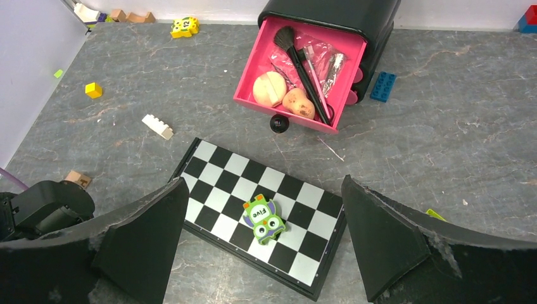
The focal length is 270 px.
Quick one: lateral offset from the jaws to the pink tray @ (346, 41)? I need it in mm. right 123
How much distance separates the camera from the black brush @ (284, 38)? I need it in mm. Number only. 452
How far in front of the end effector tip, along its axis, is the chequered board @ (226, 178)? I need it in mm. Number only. 190
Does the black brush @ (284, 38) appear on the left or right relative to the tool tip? right
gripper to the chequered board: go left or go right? left
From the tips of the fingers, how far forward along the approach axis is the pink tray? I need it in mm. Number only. 317
